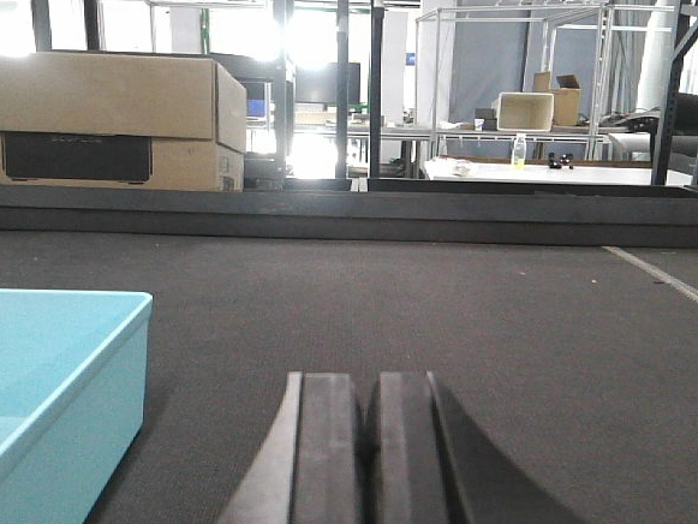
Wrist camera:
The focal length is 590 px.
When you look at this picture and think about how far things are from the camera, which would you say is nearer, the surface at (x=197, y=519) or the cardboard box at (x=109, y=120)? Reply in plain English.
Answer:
The surface at (x=197, y=519) is nearer the lens.
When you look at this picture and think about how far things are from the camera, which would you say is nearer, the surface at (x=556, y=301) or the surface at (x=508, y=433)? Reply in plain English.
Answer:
The surface at (x=508, y=433) is nearer the lens.
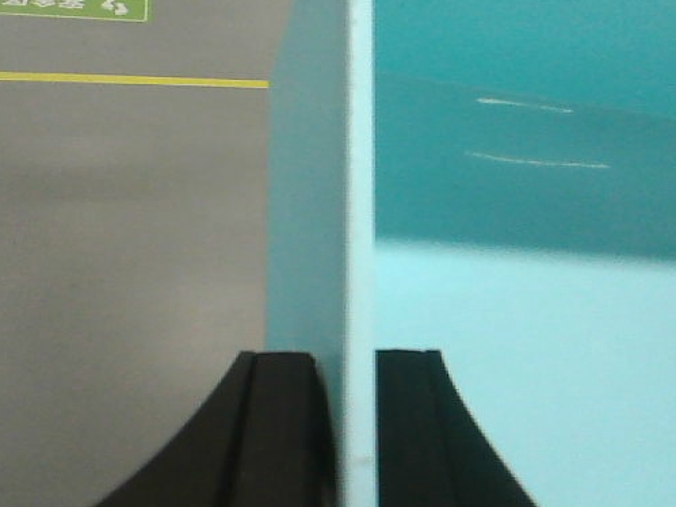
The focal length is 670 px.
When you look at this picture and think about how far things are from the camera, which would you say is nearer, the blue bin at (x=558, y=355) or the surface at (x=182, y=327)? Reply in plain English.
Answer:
The blue bin at (x=558, y=355) is nearer the lens.
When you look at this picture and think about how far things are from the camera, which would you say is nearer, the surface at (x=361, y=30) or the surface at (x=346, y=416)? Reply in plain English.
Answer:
The surface at (x=346, y=416) is nearer the lens.
